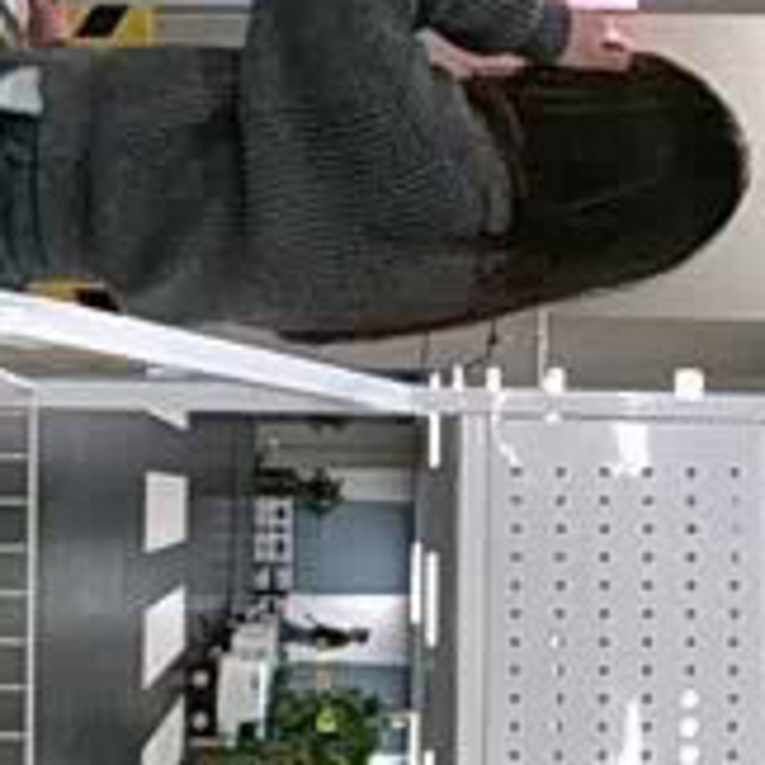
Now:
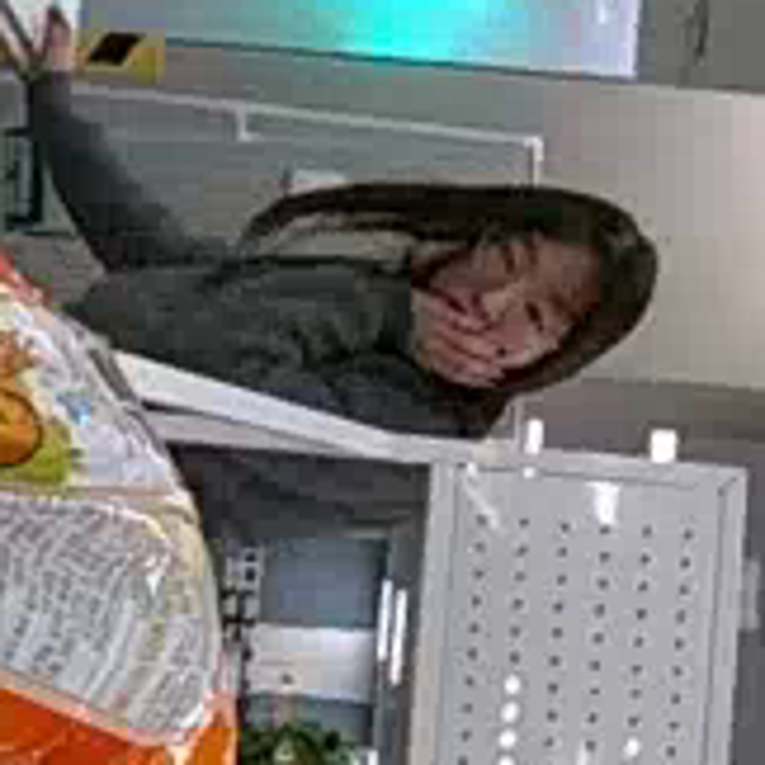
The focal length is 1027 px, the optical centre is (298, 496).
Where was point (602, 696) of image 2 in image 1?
[655, 647]
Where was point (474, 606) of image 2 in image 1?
[514, 562]
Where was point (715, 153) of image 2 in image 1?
[725, 80]
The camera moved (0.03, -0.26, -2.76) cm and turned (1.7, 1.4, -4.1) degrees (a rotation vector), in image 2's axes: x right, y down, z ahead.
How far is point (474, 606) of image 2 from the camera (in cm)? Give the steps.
Match in image 1: (514, 562)
Lens distortion: small
Without the rotation = (514, 562) rotated by (-1.7, -1.4, 4.1) degrees = (482, 607)
Parallax in x = 482 - 474 = 8 px, too small to triangulate
Depth ≈ 61.2 cm
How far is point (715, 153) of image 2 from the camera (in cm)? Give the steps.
Match in image 1: (725, 80)
Lens distortion: small
Without the rotation = (725, 80) rotated by (-1.7, -1.4, 4.1) degrees = (718, 149)
Parallax in y = 149 - 153 = -4 px, too small to triangulate
Depth ≈ 226.8 cm
